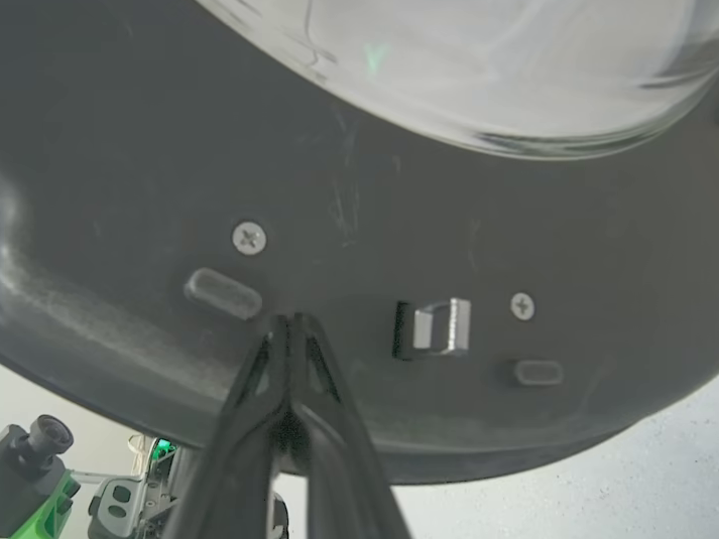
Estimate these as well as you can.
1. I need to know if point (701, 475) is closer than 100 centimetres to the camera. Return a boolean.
True
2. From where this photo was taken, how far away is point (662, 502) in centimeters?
50.1
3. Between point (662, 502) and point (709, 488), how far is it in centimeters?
4.4
